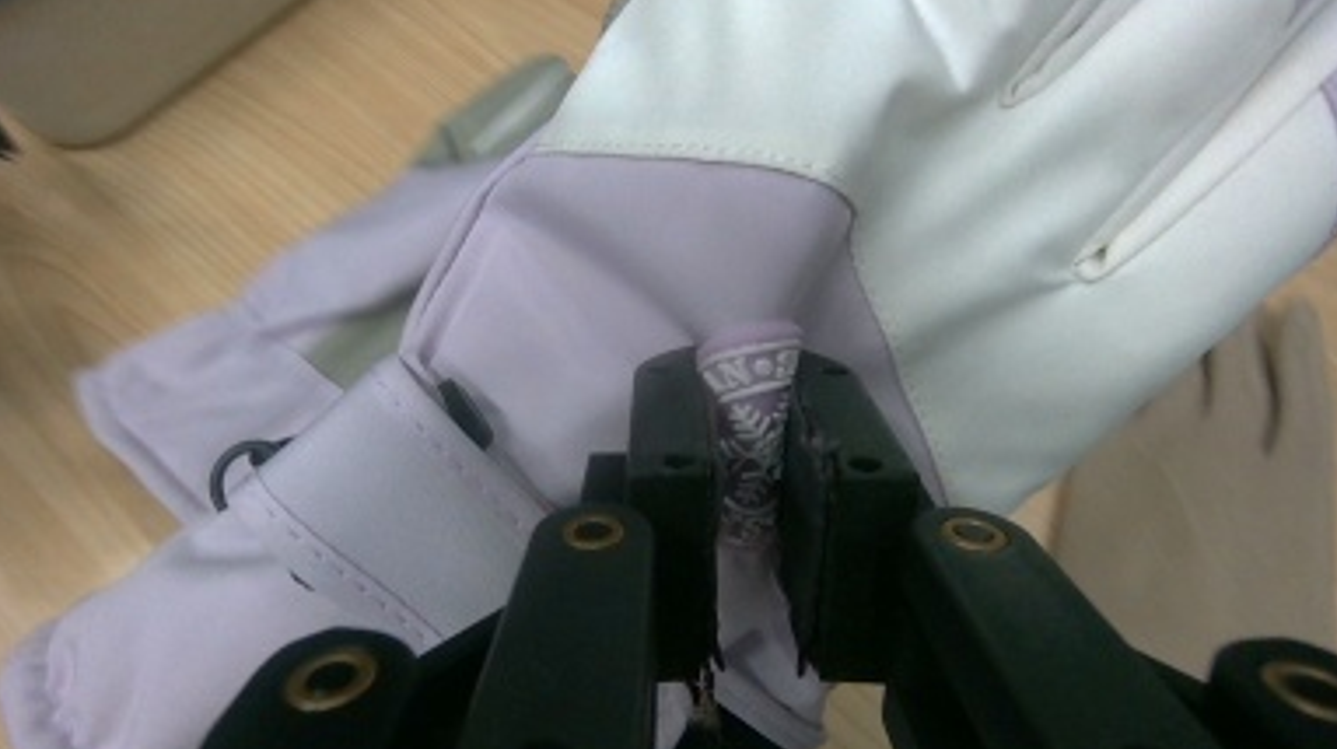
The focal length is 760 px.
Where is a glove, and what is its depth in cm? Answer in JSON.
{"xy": [1191, 544], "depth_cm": 26.1}
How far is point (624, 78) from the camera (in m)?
0.093
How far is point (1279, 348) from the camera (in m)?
0.291
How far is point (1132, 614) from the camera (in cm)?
25.0
